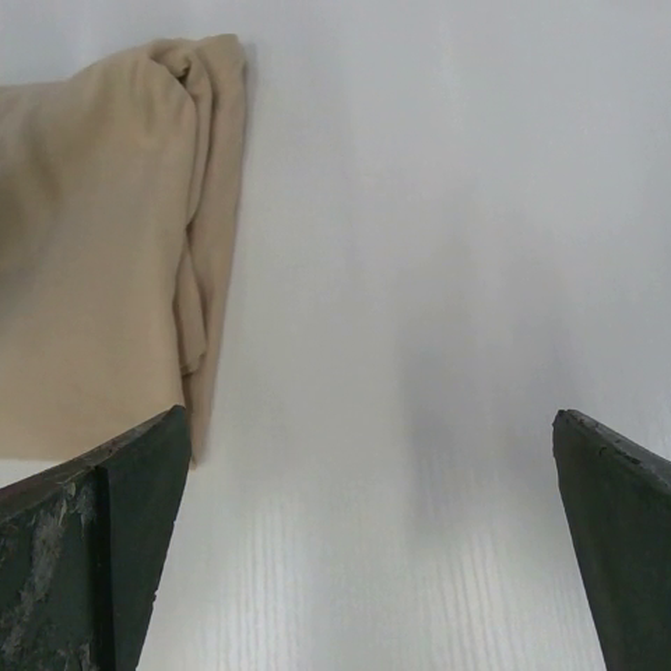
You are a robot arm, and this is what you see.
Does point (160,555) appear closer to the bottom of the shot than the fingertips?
Yes.
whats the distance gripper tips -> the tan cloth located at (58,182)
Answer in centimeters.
It measures 27.3cm.
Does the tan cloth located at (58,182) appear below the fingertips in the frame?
No.
